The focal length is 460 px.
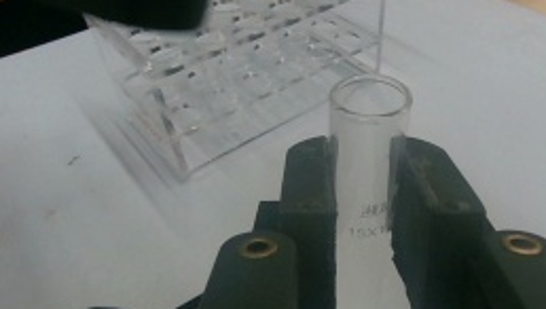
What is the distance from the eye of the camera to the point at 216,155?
0.906 feet

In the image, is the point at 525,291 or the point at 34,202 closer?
the point at 525,291

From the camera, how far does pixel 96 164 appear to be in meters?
0.29

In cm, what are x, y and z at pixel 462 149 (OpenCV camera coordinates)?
(11.2, -0.3, 26.2)

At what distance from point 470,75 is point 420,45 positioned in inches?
2.01

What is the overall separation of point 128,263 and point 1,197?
9.4 cm

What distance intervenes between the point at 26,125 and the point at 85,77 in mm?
59

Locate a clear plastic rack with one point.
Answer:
(244, 66)

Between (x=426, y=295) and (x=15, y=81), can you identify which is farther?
(x=15, y=81)

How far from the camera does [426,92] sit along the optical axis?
0.31 metres

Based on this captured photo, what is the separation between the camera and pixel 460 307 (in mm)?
78

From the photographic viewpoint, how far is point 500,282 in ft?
0.21

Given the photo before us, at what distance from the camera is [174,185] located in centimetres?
26.5

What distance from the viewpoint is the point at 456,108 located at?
290 millimetres

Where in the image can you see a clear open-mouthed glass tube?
[369,140]

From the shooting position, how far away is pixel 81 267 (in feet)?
0.76

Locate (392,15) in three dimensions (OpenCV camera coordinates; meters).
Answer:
(0.102, -0.118, 0.389)

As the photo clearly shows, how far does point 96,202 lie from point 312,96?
14.4cm

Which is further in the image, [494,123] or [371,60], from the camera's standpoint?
[371,60]
